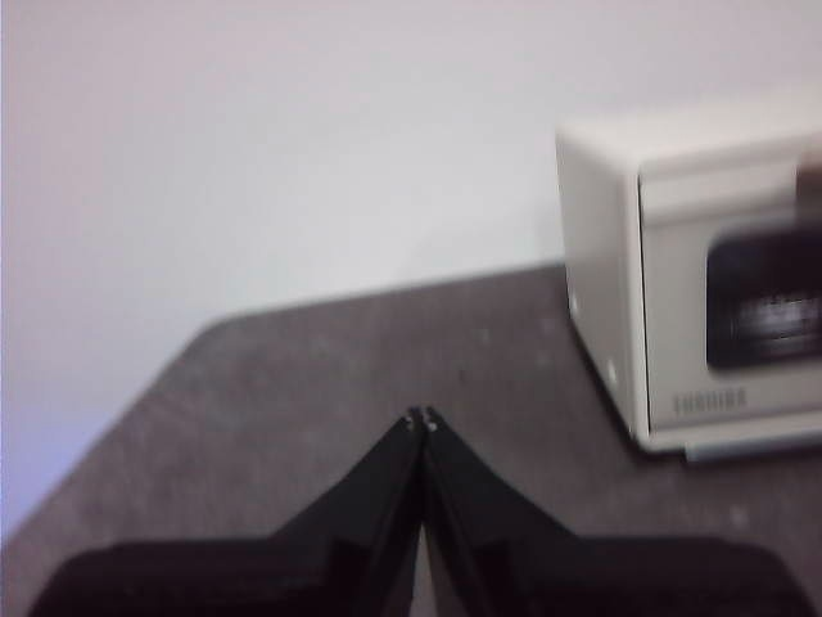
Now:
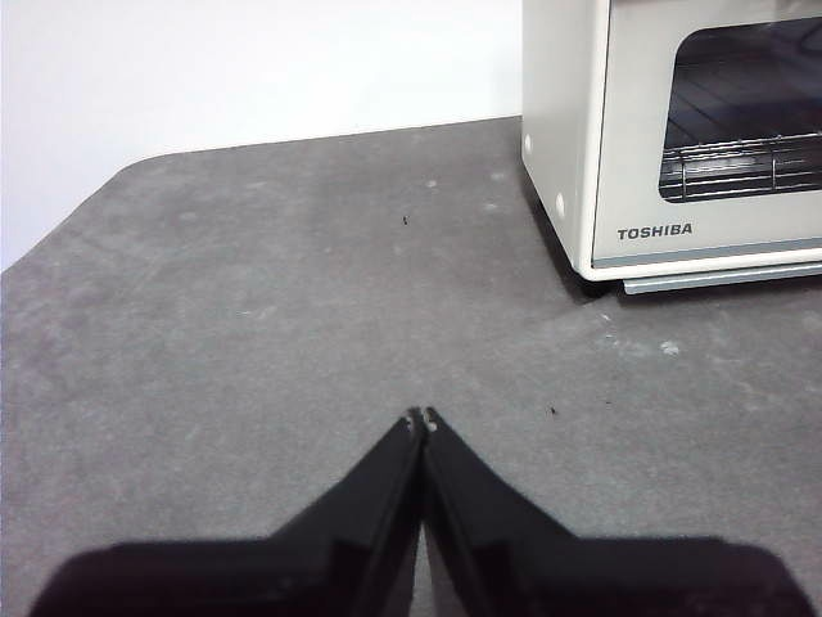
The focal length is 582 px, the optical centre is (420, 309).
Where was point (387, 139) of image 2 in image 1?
[440, 291]
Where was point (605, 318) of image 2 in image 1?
[670, 486]
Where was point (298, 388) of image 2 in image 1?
hidden
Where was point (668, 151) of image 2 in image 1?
[712, 328]
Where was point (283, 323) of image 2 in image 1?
hidden
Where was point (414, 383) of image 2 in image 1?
hidden
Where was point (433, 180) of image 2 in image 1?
[486, 333]
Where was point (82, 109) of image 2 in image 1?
[169, 279]
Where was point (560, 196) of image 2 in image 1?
[611, 362]
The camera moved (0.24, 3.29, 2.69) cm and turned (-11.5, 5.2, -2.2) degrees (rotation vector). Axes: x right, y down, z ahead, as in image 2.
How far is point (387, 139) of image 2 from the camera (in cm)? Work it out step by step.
In image 1: (440, 291)
Lens distortion: small
Without the rotation = (440, 291) rotated by (11.5, -5.2, 2.2) degrees = (390, 171)
Parallax in y = 171 - 139 = 32 px
Pixels from centre = 171 - 309 = -138 px
Depth = (focal length * move down - pixels from centre * move ahead) / parallax = (582 * 3.29 - (-138) * 2.69) / 32 = (1914.78 - (-371.22)) / 32 = 2286 / 32 = 71.4 cm
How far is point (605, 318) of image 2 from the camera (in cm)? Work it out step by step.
In image 1: (670, 486)
Lens distortion: small
Without the rotation = (670, 486) rotated by (11.5, -5.2, 2.2) degrees = (597, 368)
Parallax in y = 368 - 318 = 50 px
Pixels from centre = 368 - 309 = 59 px
Depth = (focal length * move down - pixels from centre * move ahead) / parallax = (582 * 3.29 - 59 * 2.69) / 50 = (1914.78 - 158.71) / 50 = 1756.07 / 50 = 35.1 cm
